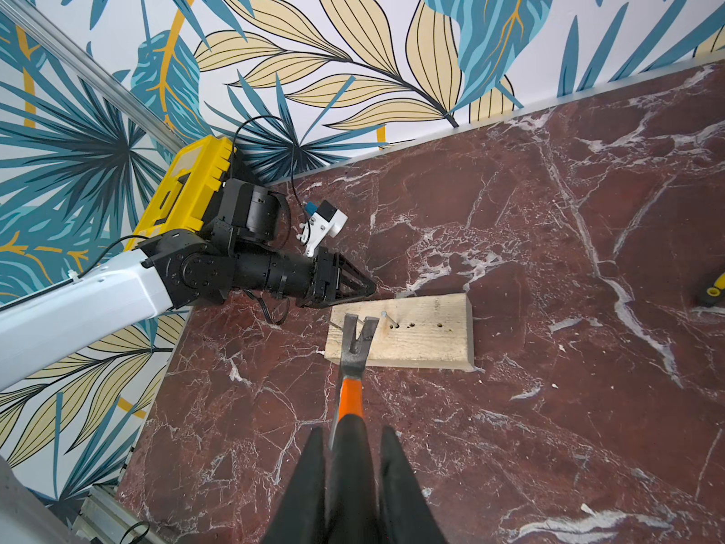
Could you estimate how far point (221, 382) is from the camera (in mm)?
579

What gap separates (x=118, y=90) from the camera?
665mm

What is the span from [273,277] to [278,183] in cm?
48.2

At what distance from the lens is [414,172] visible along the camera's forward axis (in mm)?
582

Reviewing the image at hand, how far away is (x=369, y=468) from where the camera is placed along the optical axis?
0.254 feet

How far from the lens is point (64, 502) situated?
0.587 metres

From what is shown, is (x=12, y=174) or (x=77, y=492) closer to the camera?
(x=12, y=174)

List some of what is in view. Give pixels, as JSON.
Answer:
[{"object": "nail", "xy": [385, 315]}]

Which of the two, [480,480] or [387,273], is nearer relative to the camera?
[480,480]

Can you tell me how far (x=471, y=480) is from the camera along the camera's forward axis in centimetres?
34.0

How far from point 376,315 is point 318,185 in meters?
0.388

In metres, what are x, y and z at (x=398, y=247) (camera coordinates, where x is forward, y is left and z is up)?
(0.522, -0.061, 0.039)

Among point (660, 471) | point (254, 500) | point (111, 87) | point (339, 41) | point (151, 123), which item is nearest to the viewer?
point (660, 471)

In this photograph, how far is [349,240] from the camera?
0.585m

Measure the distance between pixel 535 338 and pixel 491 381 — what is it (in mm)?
70

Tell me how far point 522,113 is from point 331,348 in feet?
1.582

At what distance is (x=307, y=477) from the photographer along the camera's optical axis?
0.064 metres

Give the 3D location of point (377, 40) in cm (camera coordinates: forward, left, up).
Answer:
(50.5, -2.4, 36.0)
